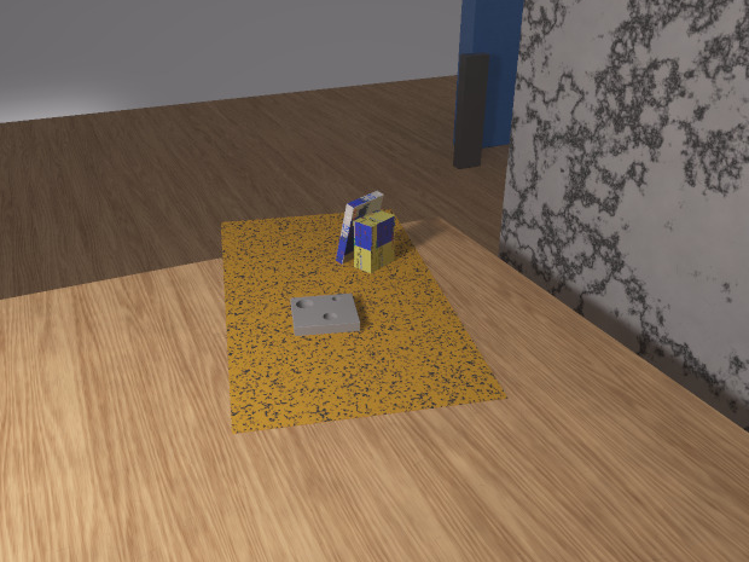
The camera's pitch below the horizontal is 28°.
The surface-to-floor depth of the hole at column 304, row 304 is 0.9 cm.
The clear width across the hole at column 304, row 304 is 2.6 cm.
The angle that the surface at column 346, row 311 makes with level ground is 0°.
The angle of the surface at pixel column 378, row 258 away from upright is 0°.
